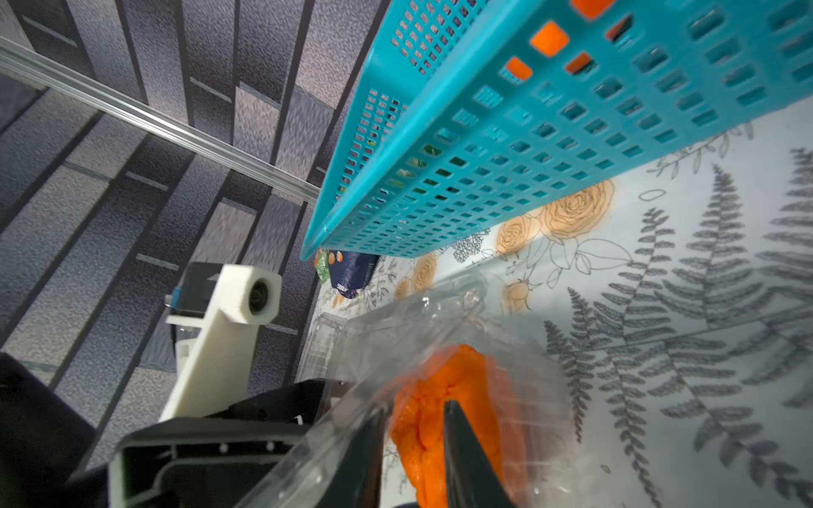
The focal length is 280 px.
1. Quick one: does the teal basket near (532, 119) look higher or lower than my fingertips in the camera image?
In the camera image, the teal basket near (532, 119) appears higher than the fingertips.
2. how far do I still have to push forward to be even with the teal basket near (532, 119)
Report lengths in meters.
About 0.044 meters, forward only.
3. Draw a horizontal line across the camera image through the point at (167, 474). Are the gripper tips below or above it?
In the camera image, the gripper tips are above the point at (167, 474).
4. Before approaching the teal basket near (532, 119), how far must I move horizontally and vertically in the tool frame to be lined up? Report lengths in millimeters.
The gripper should go 41 millimeters to the right and 83 millimeters up.
